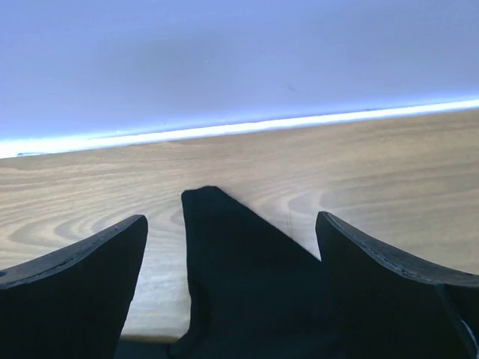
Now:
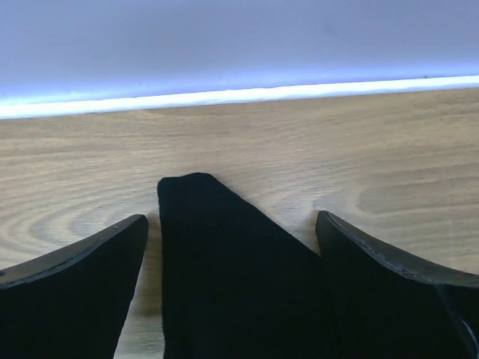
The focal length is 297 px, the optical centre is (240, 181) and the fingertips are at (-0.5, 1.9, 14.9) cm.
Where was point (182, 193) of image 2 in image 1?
[198, 200]
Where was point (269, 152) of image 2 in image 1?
[257, 168]
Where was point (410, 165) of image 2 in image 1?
[356, 174]
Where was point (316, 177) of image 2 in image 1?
[290, 184]
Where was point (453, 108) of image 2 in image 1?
[386, 132]
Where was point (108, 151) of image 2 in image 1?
[144, 171]
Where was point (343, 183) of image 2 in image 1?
[309, 188]
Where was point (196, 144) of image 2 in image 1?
[205, 164]
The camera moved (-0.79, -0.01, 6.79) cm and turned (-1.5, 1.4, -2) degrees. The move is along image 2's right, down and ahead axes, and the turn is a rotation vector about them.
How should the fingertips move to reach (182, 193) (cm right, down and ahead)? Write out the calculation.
Match in image 1: (198, 200)
Lens distortion: small
With the camera's turn undone = (198, 200) rotated by (1.5, -1.4, 2) degrees = (190, 191)
Parallax in x = 190 − 182 = 8 px, too small to triangulate
Estimated depth ≈ 15.5 cm
Right of the camera = (x − centre x) × depth ÷ focal length = (182 − 240) × 15.5 ÷ 297 = -3.0 cm
Down from the camera = (y − centre y) × depth ÷ focal length = (193 − 181) × 15.5 ÷ 297 = 0.6 cm
Offset = (right, down, depth) − fingertips = (-3.0, 0.6, 15.5) − (-0.5, 1.9, 14.9) = (-2.5, -1.3, 0.6) cm
Would the fingertips close on that exact spot? maybe
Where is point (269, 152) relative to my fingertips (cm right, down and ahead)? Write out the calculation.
Match in image 1: (257, 168)
Lens distortion: small
With the camera's turn undone = (257, 168) rotated by (1.5, -1.4, 2) degrees = (250, 161)
Parallax in x = 250 − 269 = -19 px
Pixels from centre = 250 − 240 = 10 px
Depth = (focal length × move right − pixels from centre × move ahead) ÷ parallax = (297 × (-0.79) − 10 × 6.79) ÷ (-19) = (-234.63 − 67.9) ÷ (-19) = -302.53 ÷ (-19) = 15.9 cm
Right of the camera = (x − centre x) × depth ÷ focal length = (269 − 240) × 15.9 ÷ 297 = 1.6 cm
Down from the camera = (y − centre y) × depth ÷ focal length = (152 − 181) × 15.9 ÷ 297 = -1.6 cm
Offset = (right, down, depth) − fingertips = (1.6, -1.6, 15.9) − (-0.5, 1.9, 14.9) = (2.1, -3.5, 1.0) cm
Would the fingertips close on that exact spot? no
